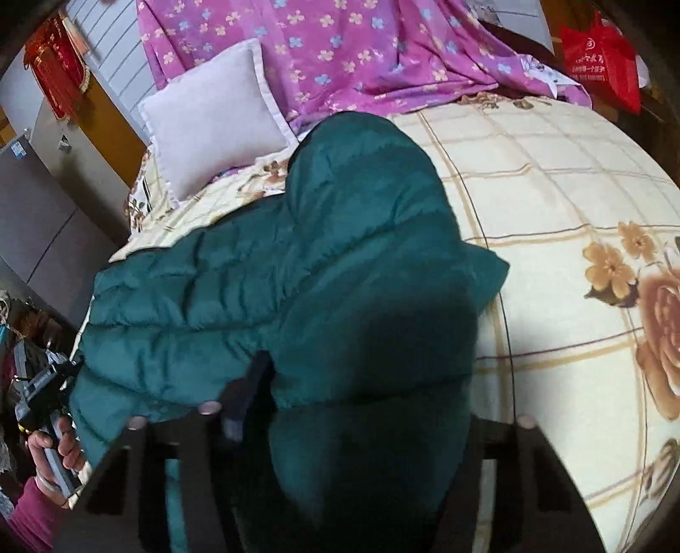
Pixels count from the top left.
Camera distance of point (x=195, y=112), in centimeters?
49.8 centimeters
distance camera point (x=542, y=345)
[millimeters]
114 millimeters
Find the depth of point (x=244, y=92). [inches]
19.5 inches
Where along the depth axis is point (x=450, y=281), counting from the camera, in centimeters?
7.7 centimeters
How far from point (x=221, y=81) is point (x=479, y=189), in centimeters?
66.4 centimeters
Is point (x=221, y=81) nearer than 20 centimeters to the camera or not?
no
